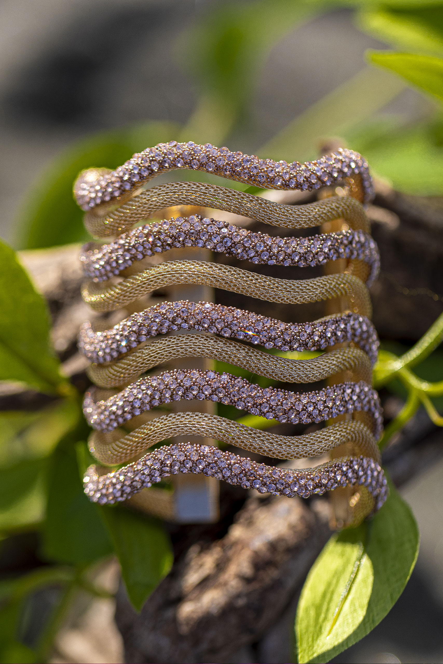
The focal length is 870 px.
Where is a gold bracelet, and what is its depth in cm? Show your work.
Position in the image: (231, 325)
Edges: (183, 144), (276, 492)
Size in pixels = √((276 - 183)² + (492 - 144)²) = 360 px
Actual size ≈ 7.3 cm
Depth = focal length × actual size / size in pixels = 870 × 7.3 / 360 = 17.6 cm
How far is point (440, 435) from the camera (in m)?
0.244
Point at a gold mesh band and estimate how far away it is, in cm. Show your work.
Position in the image: (232, 436)
Edges: (89, 438), (374, 440)
Size in pixels = √((374 - 89)² + (440 - 438)²) = 285 px
Actual size ≈ 5.8 cm
Depth = focal length × actual size / size in pixels = 870 × 5.8 / 285 = 17.7 cm
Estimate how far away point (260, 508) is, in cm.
21.2
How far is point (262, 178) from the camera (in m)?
0.172
